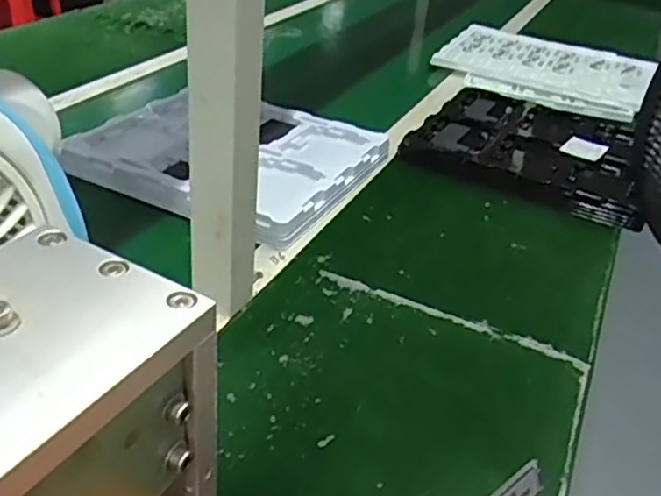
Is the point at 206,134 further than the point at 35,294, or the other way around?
the point at 206,134

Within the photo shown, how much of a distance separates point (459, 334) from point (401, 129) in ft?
1.21

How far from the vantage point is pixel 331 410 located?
0.51m

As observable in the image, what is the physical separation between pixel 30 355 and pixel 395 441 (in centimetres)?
34.4

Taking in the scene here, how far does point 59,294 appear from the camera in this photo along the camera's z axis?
8.56 inches

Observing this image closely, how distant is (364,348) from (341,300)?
0.228 ft

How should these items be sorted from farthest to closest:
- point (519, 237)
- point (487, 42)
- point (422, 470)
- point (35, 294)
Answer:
point (487, 42)
point (519, 237)
point (422, 470)
point (35, 294)

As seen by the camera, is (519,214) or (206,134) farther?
(519,214)

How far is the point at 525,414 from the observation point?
523 millimetres

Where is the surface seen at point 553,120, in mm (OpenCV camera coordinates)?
(339, -194, 1014)

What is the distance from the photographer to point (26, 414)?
0.576ft

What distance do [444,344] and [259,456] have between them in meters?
0.19

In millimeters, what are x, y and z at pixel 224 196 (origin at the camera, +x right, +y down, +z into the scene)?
(-82, -40, 518)

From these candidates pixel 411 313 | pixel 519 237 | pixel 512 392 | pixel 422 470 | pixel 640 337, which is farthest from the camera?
pixel 640 337

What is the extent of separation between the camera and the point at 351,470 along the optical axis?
0.47m

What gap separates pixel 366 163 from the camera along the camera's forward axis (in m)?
0.81

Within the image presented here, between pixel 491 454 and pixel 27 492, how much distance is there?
38.0cm

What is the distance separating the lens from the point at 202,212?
532 millimetres

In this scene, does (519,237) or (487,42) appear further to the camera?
(487,42)

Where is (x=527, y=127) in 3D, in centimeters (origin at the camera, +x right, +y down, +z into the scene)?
(28.3, -17.3, 95.9)

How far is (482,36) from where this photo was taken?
1.28 m

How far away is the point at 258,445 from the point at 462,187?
0.46m

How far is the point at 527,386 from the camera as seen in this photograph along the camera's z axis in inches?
21.69
